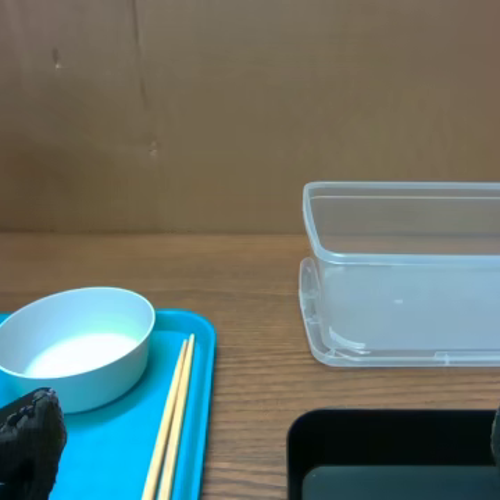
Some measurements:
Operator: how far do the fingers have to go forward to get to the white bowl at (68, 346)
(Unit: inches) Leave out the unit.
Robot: 9.8
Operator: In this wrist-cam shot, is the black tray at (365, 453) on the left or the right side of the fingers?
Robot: right
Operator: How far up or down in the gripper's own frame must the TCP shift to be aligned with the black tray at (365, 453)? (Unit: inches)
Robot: down 6.6
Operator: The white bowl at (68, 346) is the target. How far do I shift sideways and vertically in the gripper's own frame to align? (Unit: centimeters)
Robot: left 18.4, then down 17.1
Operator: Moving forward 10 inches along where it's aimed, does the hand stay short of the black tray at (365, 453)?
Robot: No.
